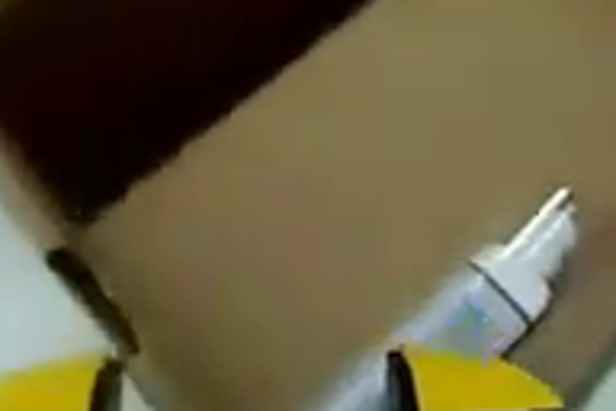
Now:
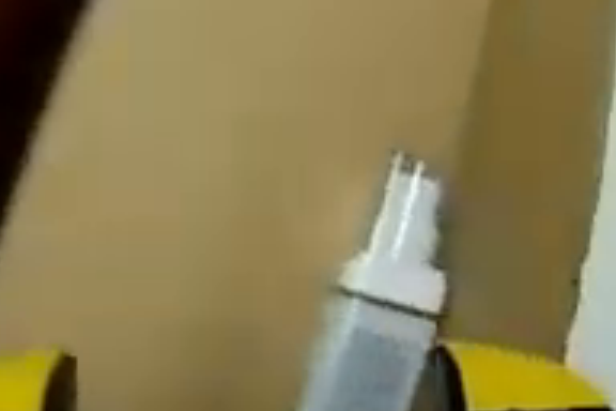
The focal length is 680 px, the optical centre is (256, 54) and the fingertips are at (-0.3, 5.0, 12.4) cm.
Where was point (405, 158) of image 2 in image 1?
[565, 197]
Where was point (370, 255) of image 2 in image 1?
[508, 251]
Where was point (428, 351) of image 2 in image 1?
[512, 347]
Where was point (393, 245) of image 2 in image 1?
[527, 252]
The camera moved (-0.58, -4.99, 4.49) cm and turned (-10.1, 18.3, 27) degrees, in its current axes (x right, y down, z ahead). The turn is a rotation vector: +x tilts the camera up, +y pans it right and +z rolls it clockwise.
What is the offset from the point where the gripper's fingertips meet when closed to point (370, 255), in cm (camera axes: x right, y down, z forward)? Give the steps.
Same point in image 1: (508, 251)
Lens distortion: significant, but it mostly cancels in the depth
With the camera's turn undone = (508, 251) rotated by (10.1, -18.3, -27) degrees = (313, 46)
Parallax in y = 46 - 255 = -209 px
Pixels from centre = 46 - 54 = -8 px
Depth = (focal length * move down - pixels from centre * move ahead) / parallax = (680 * (-4.99) - (-8) * 4.49) / (-209) = (-3393.2 - (-35.92)) / (-209) = -3357.28 / (-209) = 16.1 cm
Right of the camera: about 2.8 cm
Down from the camera: about 4.9 cm
From the fingertips = (right, down, depth) - fingertips = (2.8, 4.9, 16.1) - (-0.3, 5.0, 12.4) = (3.1, -0.1, 3.7) cm
Between the fingers? no
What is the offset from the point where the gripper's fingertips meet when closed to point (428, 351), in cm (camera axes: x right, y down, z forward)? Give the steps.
Same point in image 1: (512, 347)
Lens distortion: significant, but it mostly cancels in the depth
With the camera's turn undone = (512, 347) rotated by (10.1, -18.3, -27) degrees = (349, 118)
Parallax in y = 118 - 351 = -233 px
Pixels from centre = 118 - 54 = 64 px
Depth = (focal length * move down - pixels from centre * move ahead) / parallax = (680 * (-4.99) - 64 * 4.49) / (-233) = (-3393.2 - 287.36) / (-233) = -3680.56 / (-233) = 15.8 cm
Right of the camera: about 4.4 cm
Down from the camera: about 7.6 cm
From the fingertips = (right, down, depth) - fingertips = (4.4, 7.6, 15.8) - (-0.3, 5.0, 12.4) = (4.7, 2.6, 3.4) cm
Between the fingers? no
